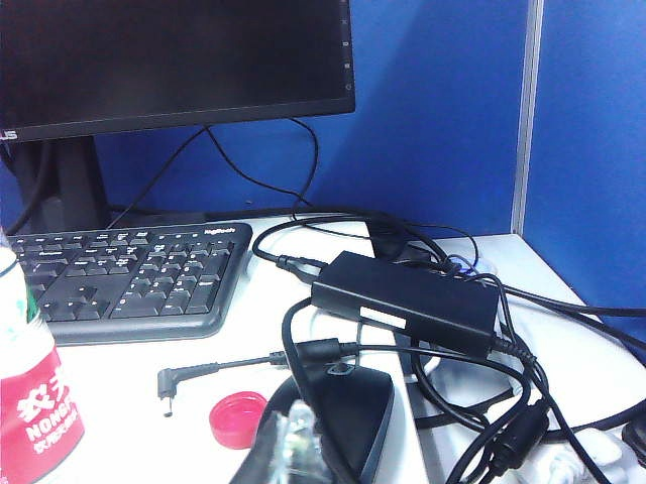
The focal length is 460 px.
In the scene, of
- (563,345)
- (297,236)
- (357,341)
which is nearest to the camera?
(357,341)

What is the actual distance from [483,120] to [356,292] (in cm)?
33.0

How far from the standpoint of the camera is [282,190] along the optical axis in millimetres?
578

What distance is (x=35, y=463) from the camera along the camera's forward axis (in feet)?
0.620

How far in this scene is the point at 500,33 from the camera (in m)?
0.511

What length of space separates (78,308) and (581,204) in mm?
464

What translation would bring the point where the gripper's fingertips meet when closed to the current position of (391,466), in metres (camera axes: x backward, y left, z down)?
(-0.132, -0.040, 0.075)

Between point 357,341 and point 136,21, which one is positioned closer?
point 357,341

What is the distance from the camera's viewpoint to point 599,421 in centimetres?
27.0

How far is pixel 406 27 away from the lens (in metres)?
0.506

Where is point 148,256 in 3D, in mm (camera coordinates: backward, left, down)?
(-409, 160, 14)

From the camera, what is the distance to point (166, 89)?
385mm

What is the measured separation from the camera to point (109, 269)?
397mm

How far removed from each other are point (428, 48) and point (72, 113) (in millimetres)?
368

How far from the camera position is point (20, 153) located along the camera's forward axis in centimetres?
44.6

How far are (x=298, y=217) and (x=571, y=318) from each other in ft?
1.025

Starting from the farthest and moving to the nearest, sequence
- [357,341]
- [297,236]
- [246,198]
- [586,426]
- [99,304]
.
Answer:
1. [246,198]
2. [297,236]
3. [99,304]
4. [357,341]
5. [586,426]

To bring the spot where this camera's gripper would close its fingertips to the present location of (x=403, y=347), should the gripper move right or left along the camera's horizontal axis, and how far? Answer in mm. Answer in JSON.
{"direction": "right", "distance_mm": 58}

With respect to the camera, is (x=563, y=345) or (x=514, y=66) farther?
(x=514, y=66)

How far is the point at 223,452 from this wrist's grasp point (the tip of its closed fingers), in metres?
0.174

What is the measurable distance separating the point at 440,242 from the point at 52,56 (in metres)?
0.462

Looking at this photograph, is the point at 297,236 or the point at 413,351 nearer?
the point at 413,351

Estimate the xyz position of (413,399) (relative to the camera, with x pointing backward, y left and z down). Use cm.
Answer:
(-33.2, -6.1, 11.5)

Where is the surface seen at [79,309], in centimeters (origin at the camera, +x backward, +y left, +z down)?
(-35.8, 19.3, 5.3)

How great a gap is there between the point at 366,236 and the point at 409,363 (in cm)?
18.0

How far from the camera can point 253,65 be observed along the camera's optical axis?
0.377 metres

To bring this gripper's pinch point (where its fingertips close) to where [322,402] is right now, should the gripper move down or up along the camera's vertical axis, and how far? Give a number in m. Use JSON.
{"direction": "down", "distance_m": 0.042}
